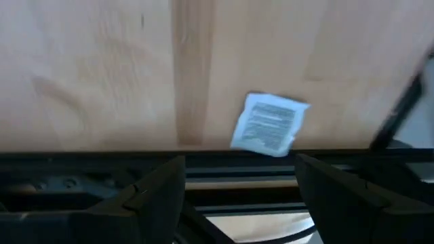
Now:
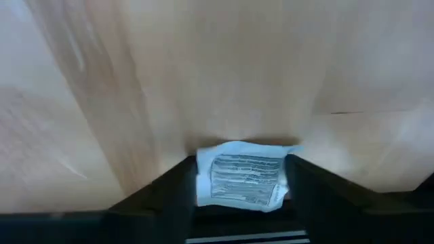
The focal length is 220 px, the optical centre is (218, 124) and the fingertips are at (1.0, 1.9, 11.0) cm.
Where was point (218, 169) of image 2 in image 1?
[254, 113]
